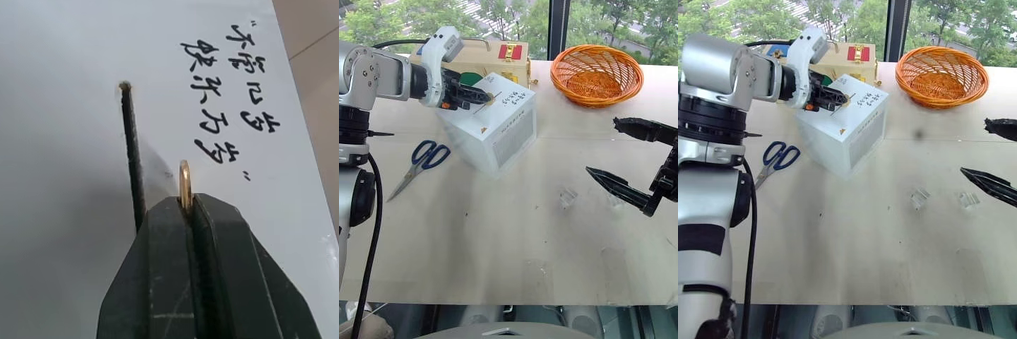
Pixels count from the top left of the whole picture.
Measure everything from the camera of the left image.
viewer distance to the coin @ 184,181 ... 10.5cm.
closer to viewer the point at 316,289 vs the point at 308,309 ... The point at 308,309.
distance camera to the point at 0,119 ... 11.4cm.
